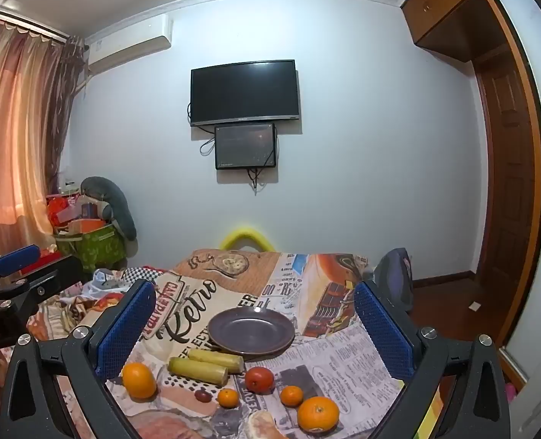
* **camera range to the surface at (164, 83):** 1.43 m
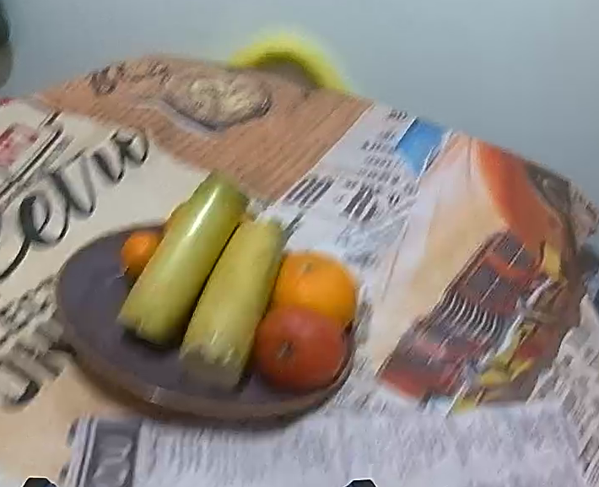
* **camera range to the surface at (557, 143):** 1.29 m
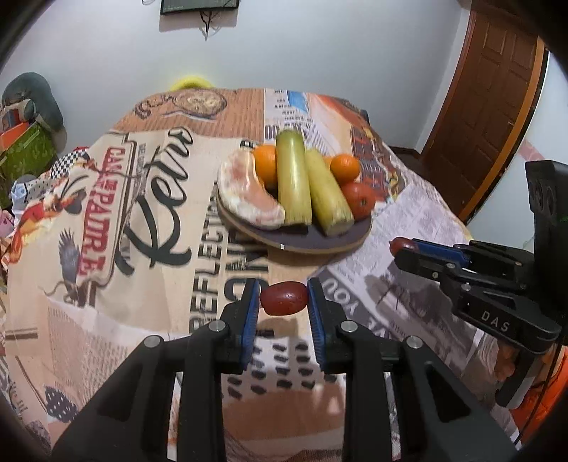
* **camera range to the surface at (452, 270):** 0.10 m
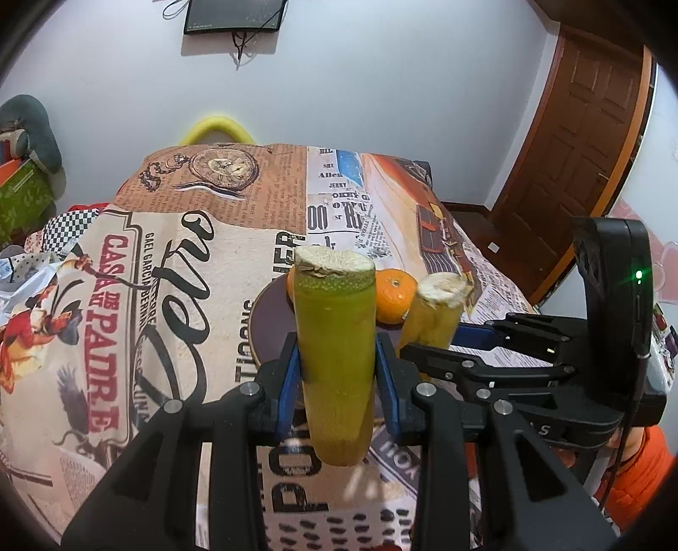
* **camera range to the surface at (245, 483):** 0.04 m
